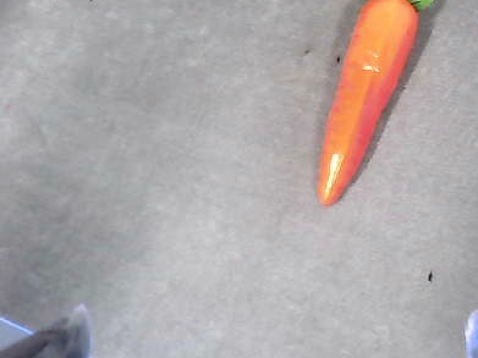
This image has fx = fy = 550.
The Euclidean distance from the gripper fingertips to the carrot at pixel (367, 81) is 25 centimetres.
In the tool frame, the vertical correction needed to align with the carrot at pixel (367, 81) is 3 centimetres up.
